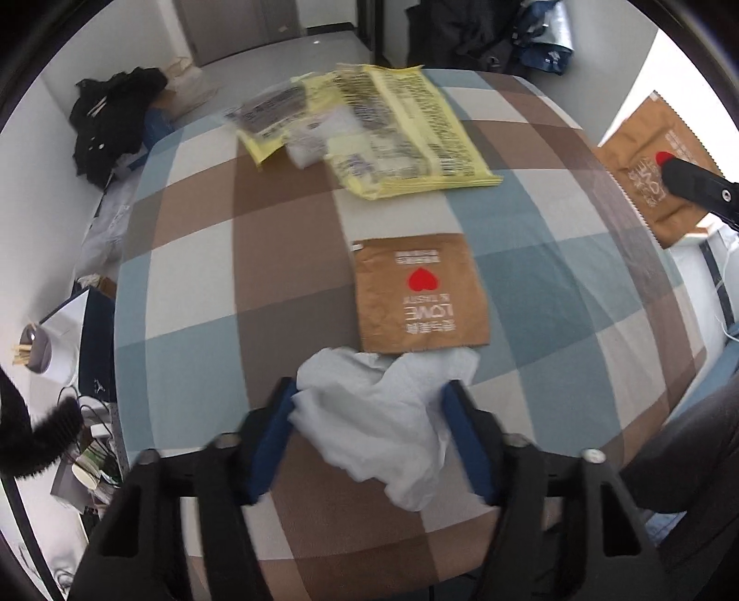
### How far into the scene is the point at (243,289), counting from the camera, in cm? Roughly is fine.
approx. 14 cm

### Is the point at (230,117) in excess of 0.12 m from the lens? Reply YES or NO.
YES

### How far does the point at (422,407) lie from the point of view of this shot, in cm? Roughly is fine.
approx. 11 cm

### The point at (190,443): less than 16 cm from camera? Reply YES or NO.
YES

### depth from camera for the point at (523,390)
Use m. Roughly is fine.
approx. 0.12 m

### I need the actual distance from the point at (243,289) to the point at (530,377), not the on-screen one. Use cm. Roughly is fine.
approx. 15 cm

